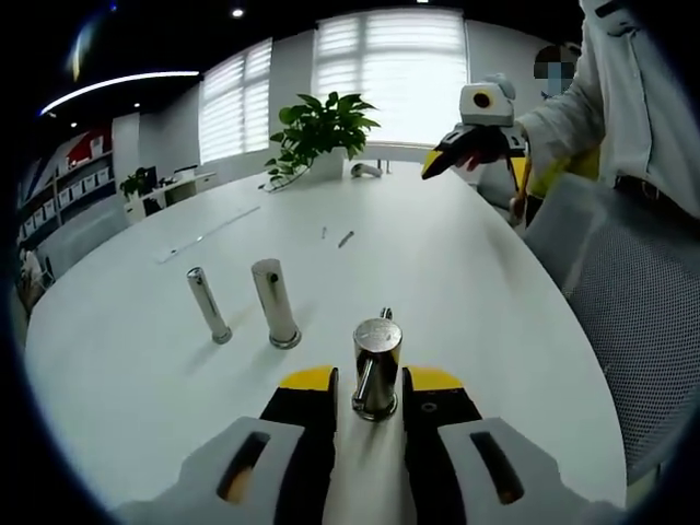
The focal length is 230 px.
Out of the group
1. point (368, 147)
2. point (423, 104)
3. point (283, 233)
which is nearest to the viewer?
point (283, 233)

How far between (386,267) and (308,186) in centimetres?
57.7

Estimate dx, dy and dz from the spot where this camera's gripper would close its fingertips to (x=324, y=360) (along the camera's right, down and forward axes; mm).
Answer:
(-34, 7, 34)

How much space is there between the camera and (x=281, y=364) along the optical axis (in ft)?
0.47

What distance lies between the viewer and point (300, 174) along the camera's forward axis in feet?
2.51

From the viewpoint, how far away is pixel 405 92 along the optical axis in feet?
6.13

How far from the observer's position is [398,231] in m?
0.36

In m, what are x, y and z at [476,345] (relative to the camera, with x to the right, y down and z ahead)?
(0.085, 0.061, 0.158)

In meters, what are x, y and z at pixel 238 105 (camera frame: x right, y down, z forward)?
(-1.877, -2.345, 2.367)

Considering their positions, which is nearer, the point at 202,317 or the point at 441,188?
the point at 202,317

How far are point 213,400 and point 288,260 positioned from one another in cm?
19.1

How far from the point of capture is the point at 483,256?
0.29m

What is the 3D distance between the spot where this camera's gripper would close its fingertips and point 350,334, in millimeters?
59

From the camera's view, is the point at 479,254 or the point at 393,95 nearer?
the point at 479,254

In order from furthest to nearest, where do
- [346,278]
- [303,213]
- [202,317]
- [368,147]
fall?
1. [368,147]
2. [303,213]
3. [346,278]
4. [202,317]

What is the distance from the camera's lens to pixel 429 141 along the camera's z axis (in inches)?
81.72

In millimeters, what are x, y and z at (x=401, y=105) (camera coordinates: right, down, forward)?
(355, -1661, 1951)

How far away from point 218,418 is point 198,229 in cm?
44.0

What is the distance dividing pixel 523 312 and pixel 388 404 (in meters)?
0.16

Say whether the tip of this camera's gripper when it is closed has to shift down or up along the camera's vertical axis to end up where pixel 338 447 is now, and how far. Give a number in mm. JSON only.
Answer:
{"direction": "down", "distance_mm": 39}

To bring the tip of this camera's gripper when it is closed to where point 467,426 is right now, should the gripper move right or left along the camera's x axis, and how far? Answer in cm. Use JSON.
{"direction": "right", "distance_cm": 2.7}

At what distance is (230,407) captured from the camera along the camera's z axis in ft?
0.35

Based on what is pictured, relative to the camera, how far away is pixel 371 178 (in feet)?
2.82

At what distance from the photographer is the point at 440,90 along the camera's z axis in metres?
1.76

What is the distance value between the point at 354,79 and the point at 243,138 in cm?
180.5

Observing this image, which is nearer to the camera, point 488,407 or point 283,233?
point 488,407

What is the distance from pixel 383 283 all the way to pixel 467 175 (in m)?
2.24
